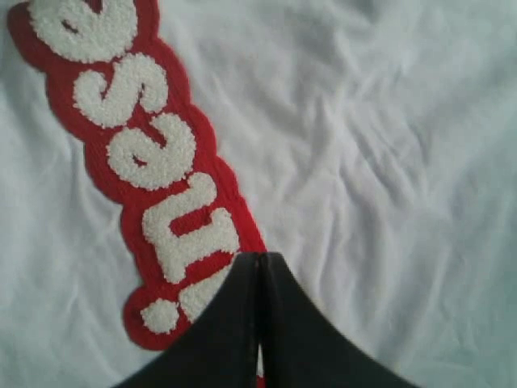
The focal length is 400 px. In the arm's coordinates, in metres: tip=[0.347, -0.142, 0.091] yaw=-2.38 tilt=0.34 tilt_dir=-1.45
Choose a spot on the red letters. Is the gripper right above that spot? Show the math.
Red letters: pixel (154, 178)
Spot straight below the gripper: (219, 216)
Error right in the image ≈ -0.036 m
Error up in the image ≈ 0.022 m
Image right, in the arm's axes = (cos(yaw), sin(yaw)) = (cos(-2.38), sin(-2.38)) = (-0.724, -0.690)
Image up, in the arm's axes = (-sin(yaw), cos(yaw)) = (0.690, -0.724)
Move = error right × image right + error up × image up = -0.036 × (-0.724, -0.690) + 0.022 × (0.690, -0.724) = (0.041, 0.009) m
Target = tip + move = (0.347, -0.142) + (0.041, 0.009) = (0.388, -0.133) m
Distance to move = √(0.041² + 0.009²) = 0.042 m
Lined up (within 0.02 m)? 0.042 ≥ 0.02, so no
